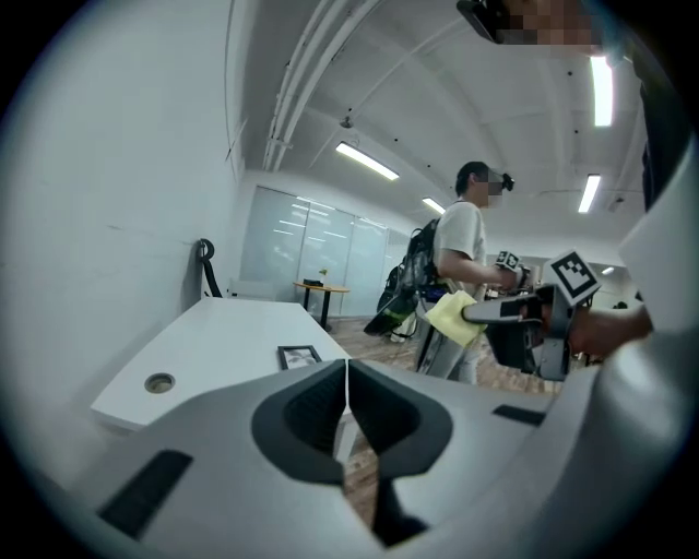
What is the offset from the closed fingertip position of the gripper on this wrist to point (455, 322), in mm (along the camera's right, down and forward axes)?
(149, 10, 104)

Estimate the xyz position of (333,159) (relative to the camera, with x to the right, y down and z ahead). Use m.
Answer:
(-0.333, -2.567, 3.061)

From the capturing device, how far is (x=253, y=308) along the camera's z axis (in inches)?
31.24

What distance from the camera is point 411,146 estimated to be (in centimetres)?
261.6

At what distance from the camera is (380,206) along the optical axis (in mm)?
3911

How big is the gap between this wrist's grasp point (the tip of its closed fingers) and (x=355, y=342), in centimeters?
240.8

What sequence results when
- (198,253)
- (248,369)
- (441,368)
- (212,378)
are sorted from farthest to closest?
(198,253) → (441,368) → (248,369) → (212,378)

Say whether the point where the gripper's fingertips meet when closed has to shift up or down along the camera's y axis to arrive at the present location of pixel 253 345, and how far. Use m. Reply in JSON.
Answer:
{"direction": "down", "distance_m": 0.151}

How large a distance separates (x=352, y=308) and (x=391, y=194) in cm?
313.3

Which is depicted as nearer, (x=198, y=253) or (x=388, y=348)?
(x=198, y=253)

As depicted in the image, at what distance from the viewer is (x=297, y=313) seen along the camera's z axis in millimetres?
866

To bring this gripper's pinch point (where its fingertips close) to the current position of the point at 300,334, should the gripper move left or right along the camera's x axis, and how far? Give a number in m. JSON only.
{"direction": "left", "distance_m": 0.196}

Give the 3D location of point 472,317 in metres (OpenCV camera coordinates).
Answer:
(0.171, 0.052, 0.195)

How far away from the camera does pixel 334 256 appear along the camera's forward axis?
3.407 m

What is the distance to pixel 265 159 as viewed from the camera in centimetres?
216.1

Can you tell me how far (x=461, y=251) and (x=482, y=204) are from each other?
39.2 cm

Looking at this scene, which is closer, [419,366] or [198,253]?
[419,366]

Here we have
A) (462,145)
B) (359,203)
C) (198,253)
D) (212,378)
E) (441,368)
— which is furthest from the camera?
(359,203)

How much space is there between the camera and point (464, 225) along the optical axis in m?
0.545

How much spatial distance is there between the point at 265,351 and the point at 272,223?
9.108 feet

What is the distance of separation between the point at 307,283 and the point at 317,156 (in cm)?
222.6

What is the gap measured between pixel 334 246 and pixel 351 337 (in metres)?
1.870

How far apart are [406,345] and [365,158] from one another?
2984mm

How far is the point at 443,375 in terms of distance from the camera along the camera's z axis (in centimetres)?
64.2

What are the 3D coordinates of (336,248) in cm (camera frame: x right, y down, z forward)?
(-26.0, -66.1, 341.7)

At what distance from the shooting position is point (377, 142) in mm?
2389

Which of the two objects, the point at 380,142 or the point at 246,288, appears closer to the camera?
the point at 246,288
